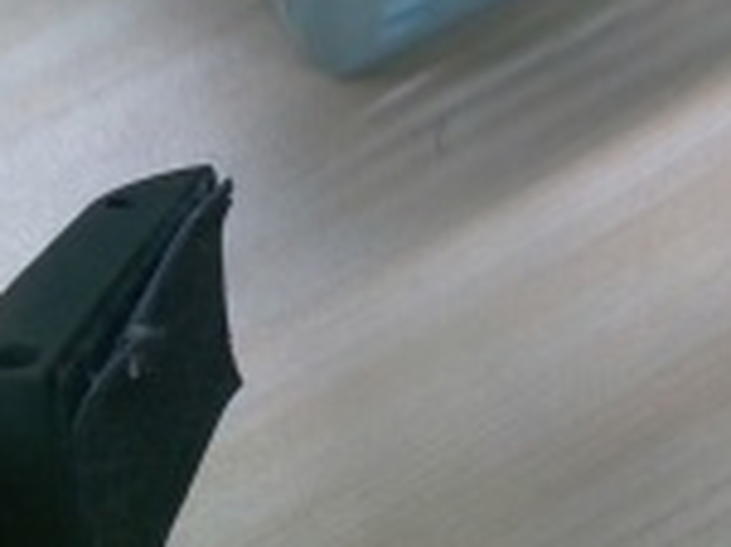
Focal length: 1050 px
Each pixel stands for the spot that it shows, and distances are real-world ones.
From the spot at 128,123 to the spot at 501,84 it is 0.06 m.
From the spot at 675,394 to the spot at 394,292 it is 0.05 m.
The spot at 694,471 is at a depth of 0.17 m.
